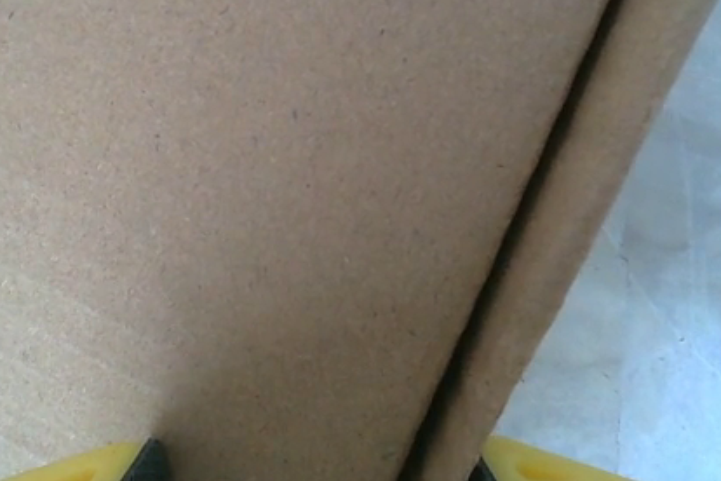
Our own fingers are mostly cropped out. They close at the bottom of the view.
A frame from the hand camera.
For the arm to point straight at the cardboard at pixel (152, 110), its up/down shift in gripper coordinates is 5 centimeters up.
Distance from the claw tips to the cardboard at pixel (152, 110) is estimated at 5 centimeters.
